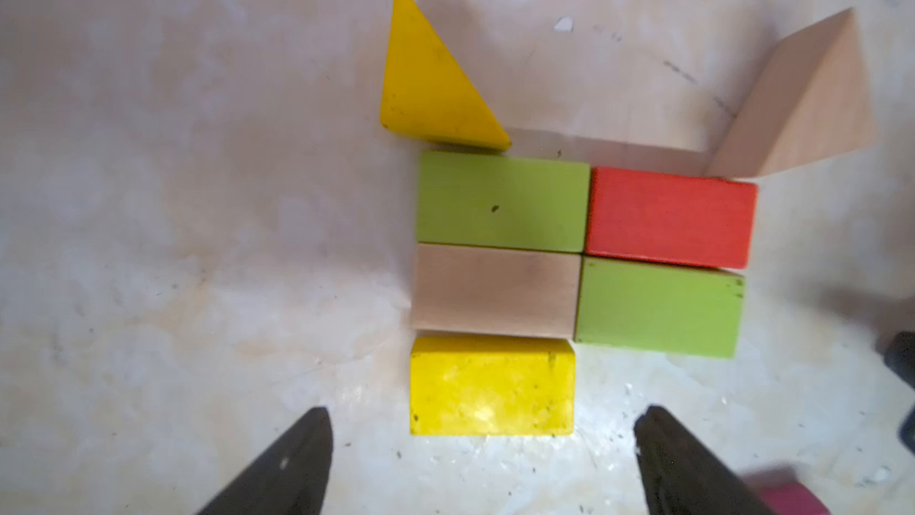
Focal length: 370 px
the yellow block located at (x=490, y=384) max extent (centimetres)	6.0
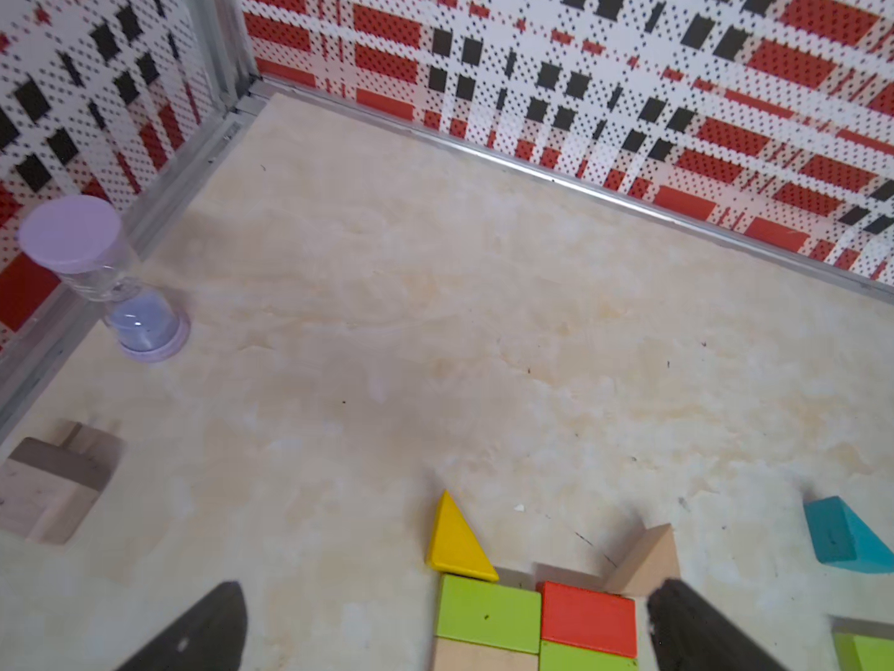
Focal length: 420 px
the red wooden block located at (x=588, y=619) max extent (centimetres)	5.9
